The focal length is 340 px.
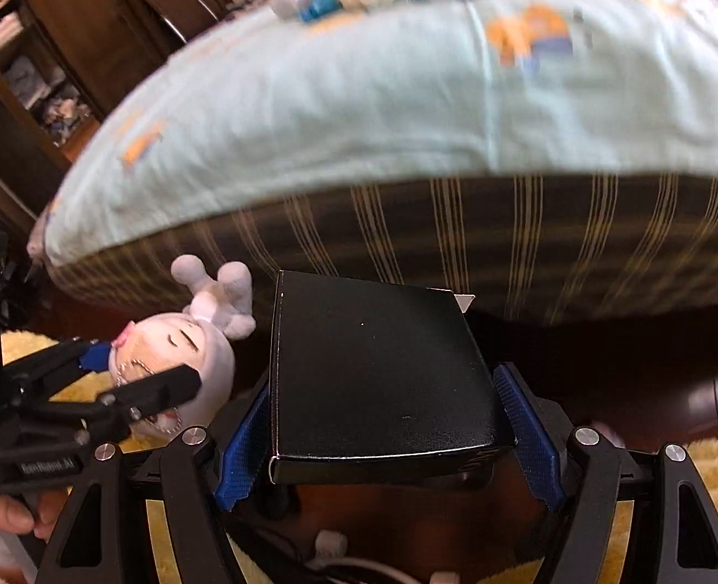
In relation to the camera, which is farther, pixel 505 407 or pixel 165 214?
pixel 165 214

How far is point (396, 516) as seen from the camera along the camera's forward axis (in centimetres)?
45.5

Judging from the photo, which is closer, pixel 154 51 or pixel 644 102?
pixel 644 102

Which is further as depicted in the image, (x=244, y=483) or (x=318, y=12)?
(x=318, y=12)

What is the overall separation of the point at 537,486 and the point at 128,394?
0.153m

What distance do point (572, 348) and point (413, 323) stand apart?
46.8cm

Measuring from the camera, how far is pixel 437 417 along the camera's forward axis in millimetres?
91

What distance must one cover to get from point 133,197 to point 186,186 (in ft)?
0.235

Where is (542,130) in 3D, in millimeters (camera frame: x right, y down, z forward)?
(81, -72, 122)

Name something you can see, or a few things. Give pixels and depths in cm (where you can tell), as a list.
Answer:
- flat black box (378, 368): 10.0 cm
- wardrobe (32, 49)

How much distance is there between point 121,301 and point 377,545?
525 millimetres

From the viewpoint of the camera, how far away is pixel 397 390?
0.096m

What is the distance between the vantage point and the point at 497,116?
12.8 centimetres

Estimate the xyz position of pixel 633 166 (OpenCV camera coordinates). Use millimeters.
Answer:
(124, -57, 108)

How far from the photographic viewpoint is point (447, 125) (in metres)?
0.137

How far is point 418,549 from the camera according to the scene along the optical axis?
417 millimetres

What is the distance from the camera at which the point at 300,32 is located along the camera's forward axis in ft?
0.765

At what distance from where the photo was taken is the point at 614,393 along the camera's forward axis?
1.310ft
